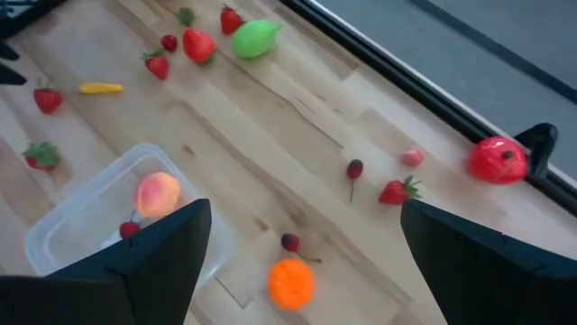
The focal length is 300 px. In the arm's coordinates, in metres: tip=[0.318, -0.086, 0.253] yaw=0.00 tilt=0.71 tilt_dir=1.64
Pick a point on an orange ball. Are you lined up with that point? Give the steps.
Orange ball: pixel (291, 279)
Where the gripper would land if lowered vertically: (309, 252)
Offset right in the image ≈ -0.019 m
Offset up in the image ≈ -0.030 m
Image right, in the arm's axes = (cos(yaw), sin(yaw)) = (cos(0.00), sin(0.00)) = (1.000, 0.000)
Image up, in the arm's axes = (-sin(yaw), cos(yaw)) = (0.000, 1.000)
Move = offset right × image right + offset up × image up = -0.019 × (1.000, 0.000) + (-0.030) × (0.000, 1.000) = (-0.019, -0.030) m
New position = tip + move = (0.318, -0.086) + (-0.019, -0.030) = (0.299, -0.116) m
Distance to move = √((-0.019)² + (-0.030)²) = 0.036 m
Lined up (within 0.02 m)? 0.036 ≥ 0.02, so no
